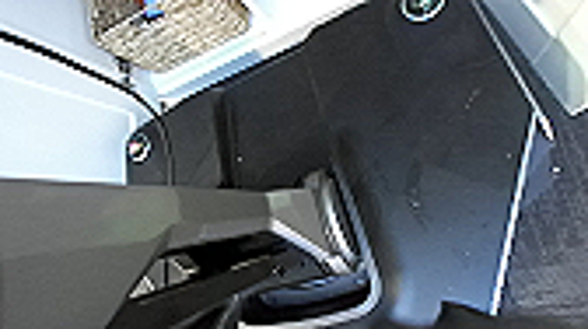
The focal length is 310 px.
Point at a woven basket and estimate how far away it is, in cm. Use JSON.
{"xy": [159, 43], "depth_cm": 71.6}
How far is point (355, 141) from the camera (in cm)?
41.6
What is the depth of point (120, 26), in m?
0.639
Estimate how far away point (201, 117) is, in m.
0.553
